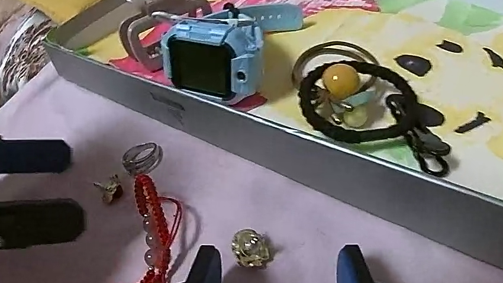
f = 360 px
Which direction, as seen by the camera, would carry the gold earring away from the yellow bead seen at (341, 76) rather than toward it: right or left?
A. left
B. right
-> A.
Would a robot that believes the blue watch is further left than the yellow bead seen at (341, 76) in this view be mistaken?
A. no
B. yes
-> A.
If the picture loses rows of pixels from its bottom, does the blue watch outlast the gold earring?
A. yes
B. no
-> A.
If you convert top-origin pixel y to y-up coordinates using y' = height - y, which has the smaller y', the yellow bead seen at (341, 76) or the gold earring?
A. the yellow bead
B. the gold earring
-> B.
